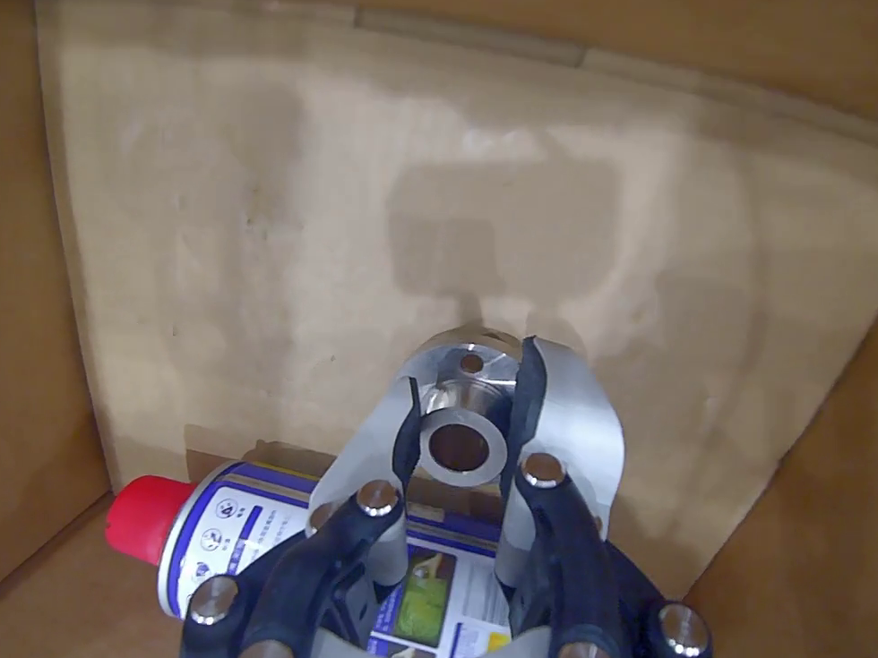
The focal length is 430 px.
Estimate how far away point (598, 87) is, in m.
0.114
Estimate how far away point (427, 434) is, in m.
0.127
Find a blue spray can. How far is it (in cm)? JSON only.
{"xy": [245, 515], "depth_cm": 14.3}
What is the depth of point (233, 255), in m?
0.151
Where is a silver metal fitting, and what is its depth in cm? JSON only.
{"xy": [460, 446], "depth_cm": 13.2}
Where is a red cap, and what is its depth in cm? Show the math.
Pixel: (144, 518)
Edges: (125, 554), (162, 477)
Apparent span = sqrt((162 - 125)^2 + (554 - 477)^2) = 85 px
Actual span ≈ 3.1 cm
Depth = focal length * actual span / apparent span = 430 * 3.1 / 85 = 15.7 cm
